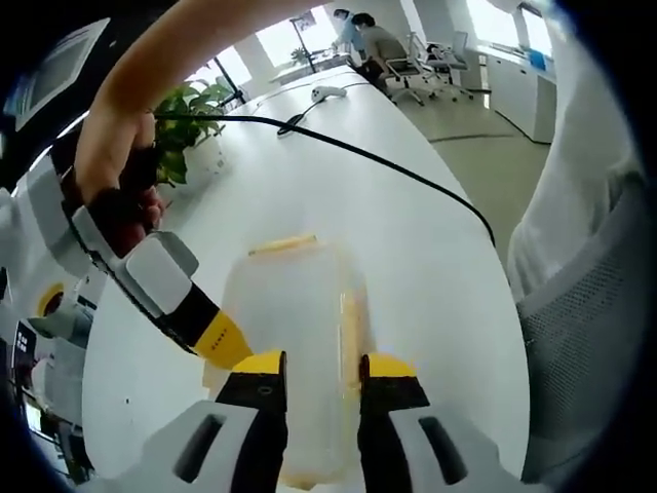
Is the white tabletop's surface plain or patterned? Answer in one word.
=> Plain
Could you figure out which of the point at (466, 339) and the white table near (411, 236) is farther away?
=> The white table near (411, 236)
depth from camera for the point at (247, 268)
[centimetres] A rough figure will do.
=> 28 cm
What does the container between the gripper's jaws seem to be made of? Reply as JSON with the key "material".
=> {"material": "plastic"}
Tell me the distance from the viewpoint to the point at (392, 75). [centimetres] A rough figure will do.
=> 188 cm
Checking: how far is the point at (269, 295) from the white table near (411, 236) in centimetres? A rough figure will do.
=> 17 cm
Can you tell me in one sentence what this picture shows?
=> A gripper with yellow-tipped jaws is held over a pale, see-through container on a white table in an office, with a potted plant, a dark cable and people in the background.
